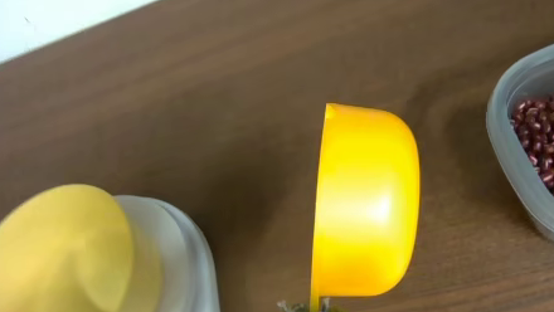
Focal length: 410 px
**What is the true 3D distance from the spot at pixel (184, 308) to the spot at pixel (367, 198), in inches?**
Close to 8.2in.

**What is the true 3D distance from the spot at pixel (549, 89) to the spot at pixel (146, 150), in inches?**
Close to 12.8in.

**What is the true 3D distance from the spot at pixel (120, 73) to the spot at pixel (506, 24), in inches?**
Close to 14.9in.

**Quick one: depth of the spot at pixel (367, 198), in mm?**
It's 93mm away.

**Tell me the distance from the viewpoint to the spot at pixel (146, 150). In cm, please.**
The depth is 39.1cm.

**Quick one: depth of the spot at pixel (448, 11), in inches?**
Around 13.8in.

